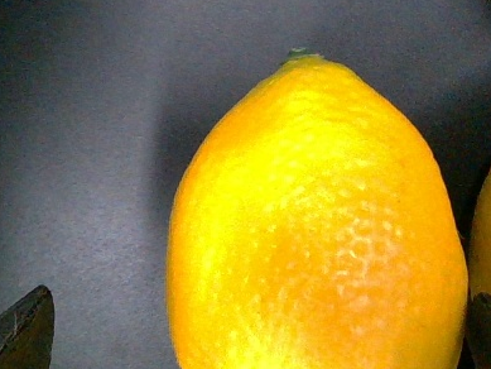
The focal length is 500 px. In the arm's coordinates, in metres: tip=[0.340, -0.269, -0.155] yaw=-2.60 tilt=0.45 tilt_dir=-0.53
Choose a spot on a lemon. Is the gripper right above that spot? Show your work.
Lemon: pixel (319, 253)
Where the gripper would land: (258, 308)
Error right in the image ≈ 0.012 m
Error up in the image ≈ 0.015 m
Image right, in the arm's axes = (cos(yaw), sin(yaw)) = (cos(-2.60), sin(-2.60)) = (-0.857, -0.516)
Image up, in the arm's axes = (-sin(yaw), cos(yaw)) = (0.516, -0.857)
Move = error right * image right + error up * image up = 0.012 * (-0.857, -0.516) + 0.015 * (0.516, -0.857) = (-0.003, -0.019) m
Target = tip + move = (0.340, -0.269) + (-0.003, -0.019) = (0.337, -0.288) m
Distance to move = sqrt((-0.003)^2 + (-0.019)^2) = 0.019 m
Lined up (within 0.02 m)? 0.019 < 0.02, so yes
